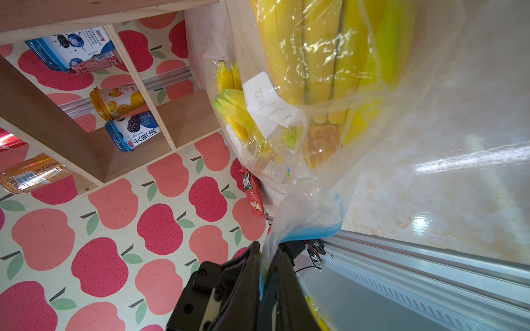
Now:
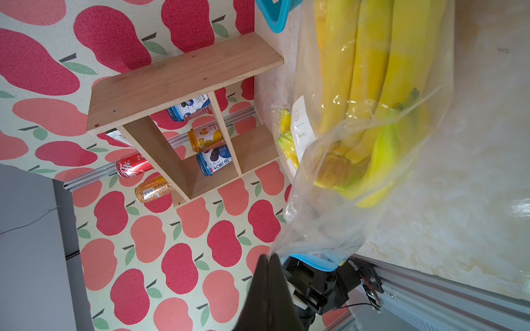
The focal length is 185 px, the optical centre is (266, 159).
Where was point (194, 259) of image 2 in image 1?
[120, 253]
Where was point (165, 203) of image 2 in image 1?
[70, 191]
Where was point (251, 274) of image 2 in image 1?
[196, 258]
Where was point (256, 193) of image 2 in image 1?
[197, 170]
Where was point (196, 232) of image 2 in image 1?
[121, 221]
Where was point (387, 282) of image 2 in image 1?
[329, 244]
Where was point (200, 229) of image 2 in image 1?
[126, 218]
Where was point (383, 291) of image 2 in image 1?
[325, 253]
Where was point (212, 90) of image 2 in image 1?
[111, 22]
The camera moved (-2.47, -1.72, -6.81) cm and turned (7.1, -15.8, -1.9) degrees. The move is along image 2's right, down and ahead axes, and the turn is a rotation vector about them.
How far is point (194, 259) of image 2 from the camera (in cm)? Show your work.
Match in image 1: (120, 253)
Lens distortion: small, but non-square pixels can throw off triangulation
Depth ≈ 82.2 cm
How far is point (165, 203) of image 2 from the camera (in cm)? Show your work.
Match in image 1: (70, 191)
Lens distortion: small
With the camera's turn undone = (70, 191) rotated by (-7.1, 15.8, 1.9) degrees = (151, 202)
Parallax in x = 151 - 165 = -14 px
Pixels from centre = 151 - 266 = -115 px
Depth = (focal length · move right - pixels from centre · move ahead) / parallax = (185 · (-2.47) - (-115) · (-6.81)) / (-14) = (-456.95 - 783.15) / (-14) = -1240.1 / (-14) = 88.6 cm
